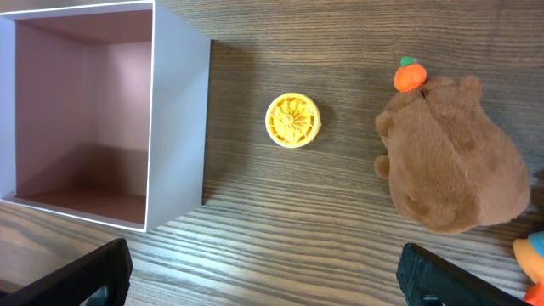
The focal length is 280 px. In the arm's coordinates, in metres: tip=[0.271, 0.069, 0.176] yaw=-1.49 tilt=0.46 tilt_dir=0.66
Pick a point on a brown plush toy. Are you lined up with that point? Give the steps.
Brown plush toy: pixel (452, 166)
Where the gripper would land: (320, 178)
Error right in the image ~ 0.087 m
Error up in the image ~ 0.024 m
Image right, in the arm's axes = (cos(yaw), sin(yaw)) = (cos(-1.49), sin(-1.49)) = (0.081, -0.997)
Image up, in the arm's axes = (-sin(yaw), cos(yaw)) = (0.997, 0.081)
Move = error right * image right + error up * image up = 0.087 * (0.081, -0.997) + 0.024 * (0.997, 0.081) = (0.031, -0.085) m
Goal = tip + move = (0.271, 0.069) + (0.031, -0.085) = (0.302, -0.016) m
Length of the move = sqrt(0.031**2 + (-0.085)**2) = 0.090 m
Lined up (within 0.02 m)? 0.090 >= 0.02, so no
